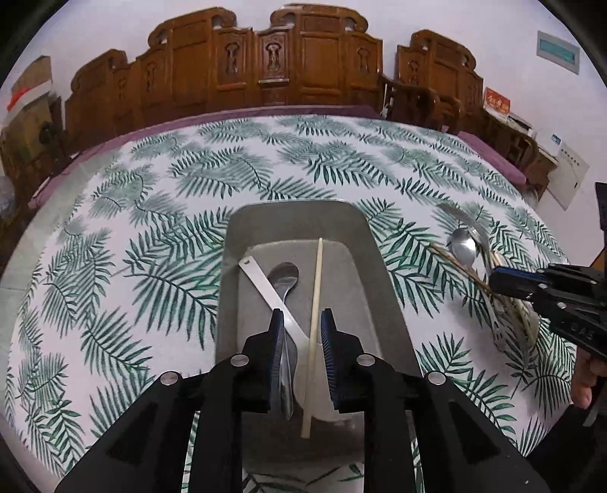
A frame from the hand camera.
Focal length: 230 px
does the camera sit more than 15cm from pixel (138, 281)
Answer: yes
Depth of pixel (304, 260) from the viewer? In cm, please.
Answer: That's 23.4cm.
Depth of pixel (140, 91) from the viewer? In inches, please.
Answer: I'd estimate 32.6in.
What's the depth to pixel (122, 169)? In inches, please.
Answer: Somewhere near 15.4in.
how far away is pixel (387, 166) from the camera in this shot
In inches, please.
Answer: Around 15.2in.
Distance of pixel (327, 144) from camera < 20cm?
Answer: no
